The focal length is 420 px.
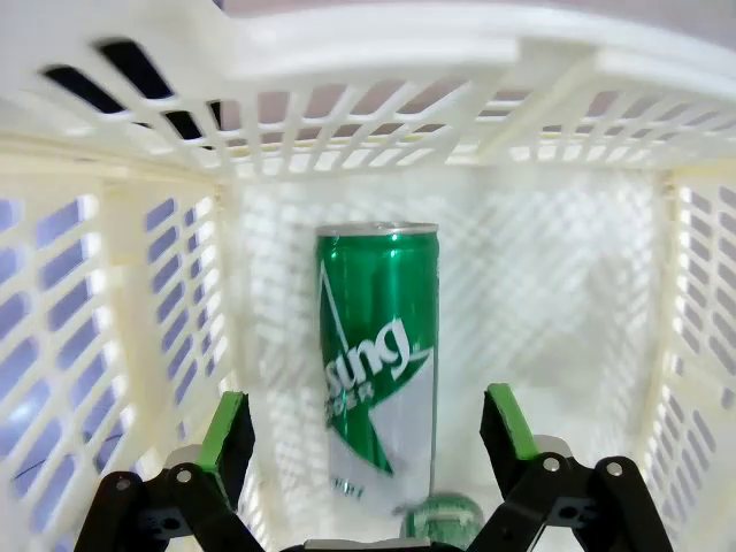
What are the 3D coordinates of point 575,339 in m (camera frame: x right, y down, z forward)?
(0.110, 0.030, 0.200)

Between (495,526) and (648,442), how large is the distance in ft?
0.634

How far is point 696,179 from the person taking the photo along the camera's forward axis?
0.151m

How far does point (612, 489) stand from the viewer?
3.06 inches

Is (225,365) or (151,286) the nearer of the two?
(151,286)

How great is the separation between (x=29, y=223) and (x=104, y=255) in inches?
1.30

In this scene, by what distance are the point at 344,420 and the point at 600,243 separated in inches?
5.96

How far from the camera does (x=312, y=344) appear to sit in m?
0.210

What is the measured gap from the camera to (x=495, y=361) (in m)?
0.206

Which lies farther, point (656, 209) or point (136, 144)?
point (656, 209)

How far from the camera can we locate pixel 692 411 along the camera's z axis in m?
0.157

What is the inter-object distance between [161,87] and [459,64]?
0.174 feet

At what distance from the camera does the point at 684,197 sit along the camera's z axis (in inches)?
6.43

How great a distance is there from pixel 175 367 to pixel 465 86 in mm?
139

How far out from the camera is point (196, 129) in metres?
0.099

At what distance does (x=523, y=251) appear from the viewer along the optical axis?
7.60 inches

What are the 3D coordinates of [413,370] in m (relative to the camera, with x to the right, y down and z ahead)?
(0.018, 0.034, 0.160)

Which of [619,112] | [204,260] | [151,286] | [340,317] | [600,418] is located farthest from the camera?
[600,418]

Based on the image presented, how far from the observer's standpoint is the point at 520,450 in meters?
0.100

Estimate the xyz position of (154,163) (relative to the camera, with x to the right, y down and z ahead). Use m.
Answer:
(-0.071, -0.040, 0.124)

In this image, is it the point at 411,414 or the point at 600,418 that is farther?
the point at 600,418

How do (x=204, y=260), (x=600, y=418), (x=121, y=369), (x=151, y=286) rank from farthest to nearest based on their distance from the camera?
(x=600, y=418) → (x=204, y=260) → (x=151, y=286) → (x=121, y=369)

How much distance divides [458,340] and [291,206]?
4.16 inches
